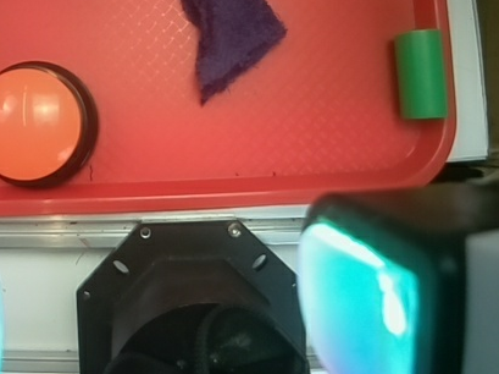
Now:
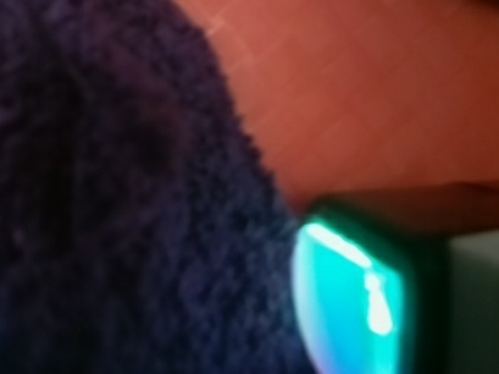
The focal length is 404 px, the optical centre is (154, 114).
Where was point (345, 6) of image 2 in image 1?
out of view
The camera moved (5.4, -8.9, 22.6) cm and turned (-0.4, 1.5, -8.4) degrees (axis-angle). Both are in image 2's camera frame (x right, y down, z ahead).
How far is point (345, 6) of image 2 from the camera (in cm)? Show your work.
Same point in image 1: out of view, so can't triangulate
Depth ~ 7.7 cm
